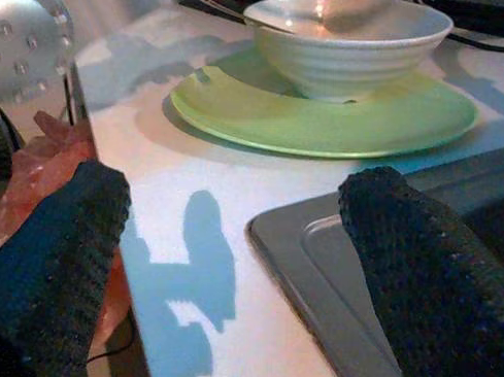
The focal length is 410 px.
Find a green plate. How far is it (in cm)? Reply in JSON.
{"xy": [236, 99], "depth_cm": 35.0}
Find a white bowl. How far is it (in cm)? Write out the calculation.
Position in the image: (348, 44)
Edge pixels: (258, 48), (434, 48)
Size in pixels = 434 - 258 = 176 px
Actual size: about 12.5 cm
Distance from the camera = focal length * actual size / size in pixels = 410 * 12.5 / 176 = 29.1 cm
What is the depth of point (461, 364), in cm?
6.1
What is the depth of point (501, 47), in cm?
43.5
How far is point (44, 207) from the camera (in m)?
0.078
